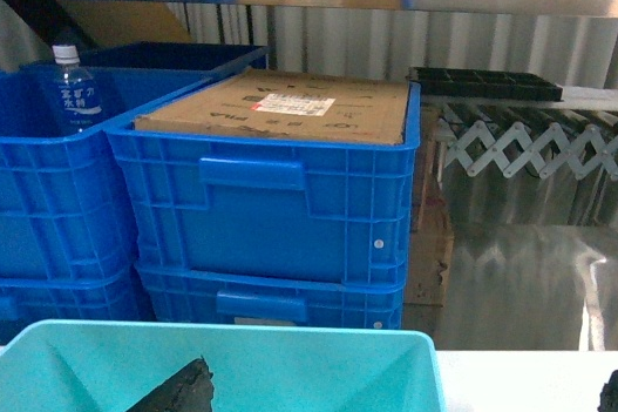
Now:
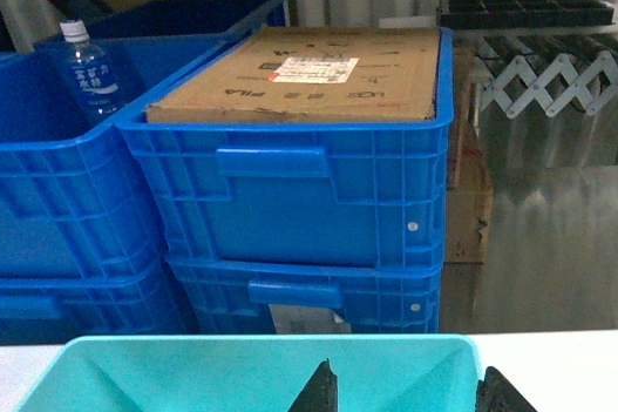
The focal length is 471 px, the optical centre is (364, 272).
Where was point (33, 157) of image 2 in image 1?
[17, 152]
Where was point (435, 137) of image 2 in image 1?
[403, 160]
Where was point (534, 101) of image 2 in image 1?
[492, 162]
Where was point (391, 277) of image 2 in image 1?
[356, 292]
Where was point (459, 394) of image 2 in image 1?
[414, 395]
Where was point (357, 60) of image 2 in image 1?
[333, 100]
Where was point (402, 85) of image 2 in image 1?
[374, 121]
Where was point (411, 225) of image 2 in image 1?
[377, 243]
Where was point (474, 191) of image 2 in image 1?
[436, 235]
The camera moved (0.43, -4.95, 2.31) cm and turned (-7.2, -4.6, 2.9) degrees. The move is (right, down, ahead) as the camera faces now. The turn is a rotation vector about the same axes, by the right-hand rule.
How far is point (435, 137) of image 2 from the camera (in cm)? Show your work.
In image 1: (403, 160)
Lens distortion: small
Without the rotation = (403, 160) rotated by (7.2, 4.6, -2.9) degrees = (436, 91)
Shift in y = 91 - 137 = -46 px
Pixels from centre = 91 - 272 = -181 px
Depth = (focal length * move down - pixels from centre * move ahead) / shift = (471 * (-4.95) - (-181) * 2.31) / (-46) = (-2331.45 - (-418.11)) / (-46) = -1913.34 / (-46) = 41.6 cm
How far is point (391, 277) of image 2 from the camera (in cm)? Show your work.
In image 1: (356, 292)
Lens distortion: small
Without the rotation = (356, 292) rotated by (7.2, 4.6, -2.9) degrees = (393, 232)
Shift in y = 232 - 277 = -45 px
Pixels from centre = 232 - 272 = -40 px
Depth = (focal length * move down - pixels from centre * move ahead) / shift = (471 * (-4.95) - (-40) * 2.31) / (-45) = (-2331.45 - (-92.4)) / (-45) = -2239.05 / (-45) = 49.8 cm
